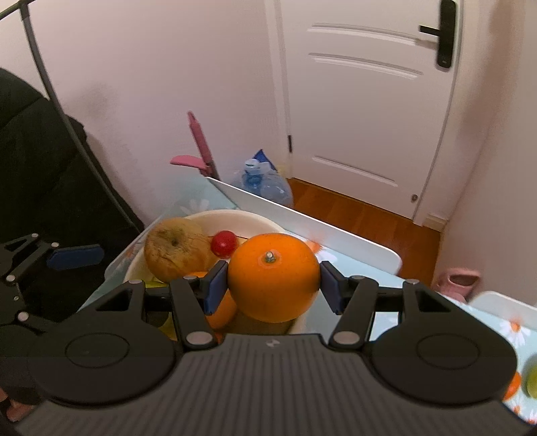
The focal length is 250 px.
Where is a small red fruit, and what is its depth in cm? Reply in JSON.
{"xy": [224, 242], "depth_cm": 27.2}
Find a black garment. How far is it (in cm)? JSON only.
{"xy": [64, 215], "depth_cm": 38.9}
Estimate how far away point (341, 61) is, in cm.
90.6
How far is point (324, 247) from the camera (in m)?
0.284
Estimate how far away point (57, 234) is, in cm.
36.8
